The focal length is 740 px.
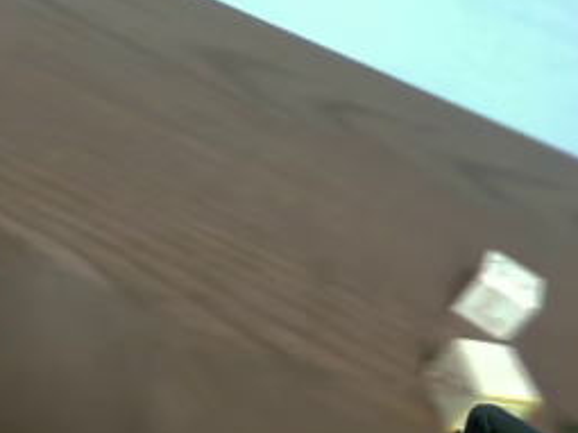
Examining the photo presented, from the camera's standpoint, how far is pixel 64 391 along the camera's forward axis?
27.2cm

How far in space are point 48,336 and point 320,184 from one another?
0.215m

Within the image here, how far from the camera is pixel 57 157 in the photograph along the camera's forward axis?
0.365 meters

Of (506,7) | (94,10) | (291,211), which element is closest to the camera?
(291,211)

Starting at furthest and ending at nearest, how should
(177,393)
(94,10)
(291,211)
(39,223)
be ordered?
(94,10) → (291,211) → (39,223) → (177,393)

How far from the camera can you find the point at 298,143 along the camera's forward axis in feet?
1.573

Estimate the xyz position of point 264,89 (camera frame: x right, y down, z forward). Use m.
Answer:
(-0.019, -0.088, 0.512)

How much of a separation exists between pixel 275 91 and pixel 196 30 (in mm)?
80

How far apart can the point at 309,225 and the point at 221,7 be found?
0.245m

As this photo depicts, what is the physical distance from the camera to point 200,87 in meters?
0.478

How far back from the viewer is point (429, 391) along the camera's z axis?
36.4 cm

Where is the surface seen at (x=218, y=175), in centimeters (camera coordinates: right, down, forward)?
(-4.1, -2.3, 41.7)

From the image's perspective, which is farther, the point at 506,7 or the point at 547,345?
the point at 506,7

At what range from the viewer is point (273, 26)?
1.962ft

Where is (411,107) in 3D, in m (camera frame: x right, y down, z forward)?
(0.092, -0.085, 0.591)

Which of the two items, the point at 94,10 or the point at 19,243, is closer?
the point at 19,243

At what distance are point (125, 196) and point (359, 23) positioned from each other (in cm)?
30.3

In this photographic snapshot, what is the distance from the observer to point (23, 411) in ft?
0.847

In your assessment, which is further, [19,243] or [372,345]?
[372,345]

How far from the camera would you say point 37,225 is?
32.6 centimetres

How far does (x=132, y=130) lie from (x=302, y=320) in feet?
0.480

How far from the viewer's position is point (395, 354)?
0.372 m

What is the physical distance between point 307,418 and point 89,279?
11.0 cm
